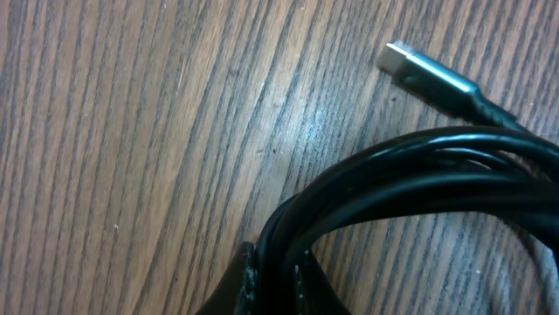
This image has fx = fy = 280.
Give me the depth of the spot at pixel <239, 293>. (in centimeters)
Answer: Close to 6.1 cm.
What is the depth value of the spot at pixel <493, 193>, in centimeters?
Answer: Close to 8.0 cm.
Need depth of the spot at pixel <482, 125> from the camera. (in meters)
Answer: About 0.087 m from the camera.
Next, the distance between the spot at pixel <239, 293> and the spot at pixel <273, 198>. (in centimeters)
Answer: 4.5 cm
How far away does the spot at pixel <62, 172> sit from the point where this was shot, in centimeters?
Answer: The depth is 12.6 cm.
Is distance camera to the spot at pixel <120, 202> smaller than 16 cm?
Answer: yes
